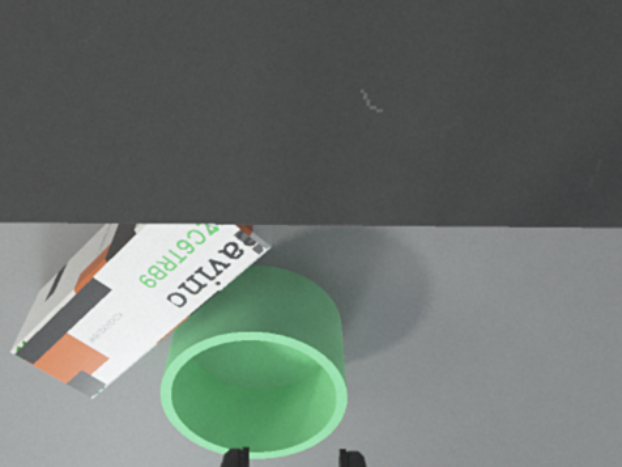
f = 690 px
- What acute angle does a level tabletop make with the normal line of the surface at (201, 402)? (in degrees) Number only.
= 0
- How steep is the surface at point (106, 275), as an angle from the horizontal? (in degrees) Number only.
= 1
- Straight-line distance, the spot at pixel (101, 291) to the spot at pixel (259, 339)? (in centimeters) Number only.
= 3.6
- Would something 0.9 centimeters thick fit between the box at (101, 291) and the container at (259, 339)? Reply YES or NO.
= NO
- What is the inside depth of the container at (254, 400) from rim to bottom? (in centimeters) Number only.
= 2.1
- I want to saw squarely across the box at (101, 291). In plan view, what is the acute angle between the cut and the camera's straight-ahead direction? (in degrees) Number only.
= 45
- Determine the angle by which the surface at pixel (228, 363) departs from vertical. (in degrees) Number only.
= 90
